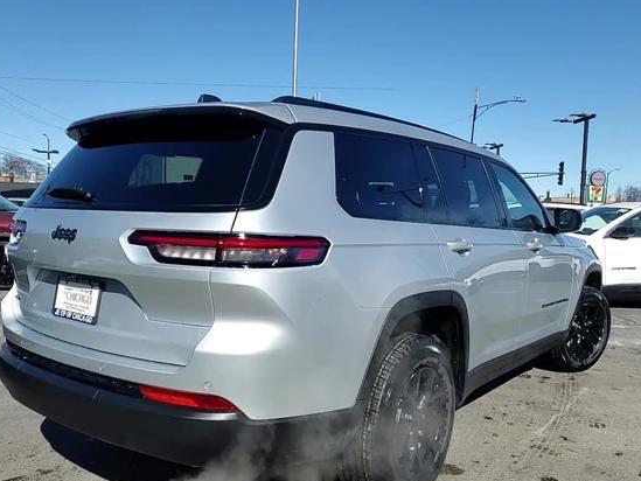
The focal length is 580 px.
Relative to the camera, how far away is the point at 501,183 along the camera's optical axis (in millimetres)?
4081

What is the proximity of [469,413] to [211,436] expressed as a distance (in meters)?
2.62

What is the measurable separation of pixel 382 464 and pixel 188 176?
149 centimetres

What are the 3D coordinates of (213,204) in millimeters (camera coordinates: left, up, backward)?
(410, 136, -2204)

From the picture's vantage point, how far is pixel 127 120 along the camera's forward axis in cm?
276

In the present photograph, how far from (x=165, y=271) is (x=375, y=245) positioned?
2.95 feet

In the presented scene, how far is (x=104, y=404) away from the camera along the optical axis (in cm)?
226

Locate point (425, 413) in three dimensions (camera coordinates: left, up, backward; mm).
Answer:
(-516, -853, -2842)

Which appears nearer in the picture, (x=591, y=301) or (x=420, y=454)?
(x=420, y=454)

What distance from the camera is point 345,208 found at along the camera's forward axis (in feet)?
8.09

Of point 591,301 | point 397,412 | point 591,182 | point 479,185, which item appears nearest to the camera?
point 397,412

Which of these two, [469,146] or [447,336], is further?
[469,146]

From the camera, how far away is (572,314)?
4.99 metres

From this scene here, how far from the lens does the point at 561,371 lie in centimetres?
545

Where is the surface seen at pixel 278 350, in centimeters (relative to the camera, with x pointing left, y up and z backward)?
(15, -40, -211)

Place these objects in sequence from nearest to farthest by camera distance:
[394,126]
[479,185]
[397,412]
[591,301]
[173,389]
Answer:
1. [173,389]
2. [397,412]
3. [394,126]
4. [479,185]
5. [591,301]

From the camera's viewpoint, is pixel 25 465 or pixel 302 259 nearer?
pixel 302 259

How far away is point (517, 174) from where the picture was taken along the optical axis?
14.7ft

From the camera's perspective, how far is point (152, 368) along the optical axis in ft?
7.17

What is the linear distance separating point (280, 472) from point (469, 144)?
8.29 ft

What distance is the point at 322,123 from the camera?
8.49ft

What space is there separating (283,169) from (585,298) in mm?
4033

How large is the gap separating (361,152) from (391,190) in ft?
0.82
